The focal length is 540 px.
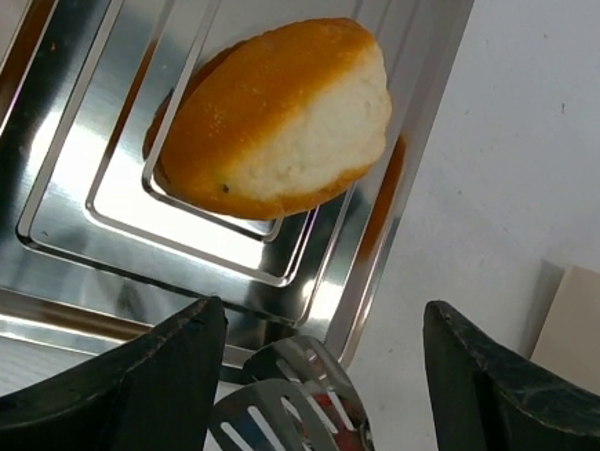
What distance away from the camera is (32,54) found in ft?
0.85

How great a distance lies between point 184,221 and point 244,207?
0.139 ft

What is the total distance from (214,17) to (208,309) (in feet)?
0.72

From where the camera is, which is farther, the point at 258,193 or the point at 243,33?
the point at 243,33

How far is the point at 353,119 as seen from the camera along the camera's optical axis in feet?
0.95

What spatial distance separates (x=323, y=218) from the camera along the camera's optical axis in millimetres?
360

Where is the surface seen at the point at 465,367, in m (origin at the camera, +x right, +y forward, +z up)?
(0.029, 0.093, -0.025)

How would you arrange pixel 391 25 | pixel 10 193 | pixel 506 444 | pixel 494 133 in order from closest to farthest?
pixel 506 444 < pixel 10 193 < pixel 391 25 < pixel 494 133

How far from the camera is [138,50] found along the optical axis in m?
0.29

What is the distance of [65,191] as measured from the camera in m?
0.27

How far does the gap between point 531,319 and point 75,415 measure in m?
0.51

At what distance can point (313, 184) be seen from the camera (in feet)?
0.95

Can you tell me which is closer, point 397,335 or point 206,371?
point 206,371

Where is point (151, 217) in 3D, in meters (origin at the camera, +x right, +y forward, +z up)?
(-0.079, 0.298, 0.004)

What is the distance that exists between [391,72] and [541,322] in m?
0.30

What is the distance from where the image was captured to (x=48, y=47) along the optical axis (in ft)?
0.86

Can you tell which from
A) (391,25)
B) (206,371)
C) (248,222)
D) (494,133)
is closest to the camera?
(206,371)

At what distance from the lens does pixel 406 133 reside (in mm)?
388

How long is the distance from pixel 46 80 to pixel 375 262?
0.755 ft

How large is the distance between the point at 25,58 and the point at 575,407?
0.27m

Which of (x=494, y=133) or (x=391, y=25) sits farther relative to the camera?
(x=494, y=133)

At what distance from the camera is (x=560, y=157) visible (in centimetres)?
50.8

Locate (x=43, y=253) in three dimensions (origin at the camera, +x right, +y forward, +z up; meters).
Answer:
(-0.123, 0.270, -0.014)
